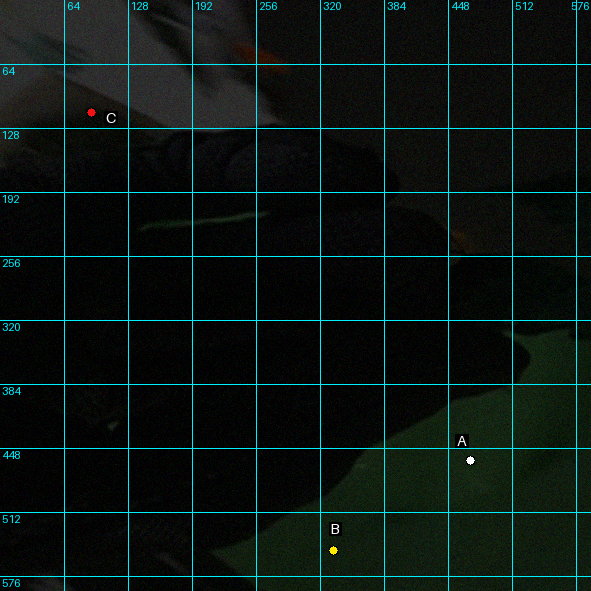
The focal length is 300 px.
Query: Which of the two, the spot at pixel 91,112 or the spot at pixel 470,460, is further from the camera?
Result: I think the spot at pixel 91,112.
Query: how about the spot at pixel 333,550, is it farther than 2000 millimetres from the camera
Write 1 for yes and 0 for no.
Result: 0
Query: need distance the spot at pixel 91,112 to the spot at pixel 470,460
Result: approx 2933 millimetres
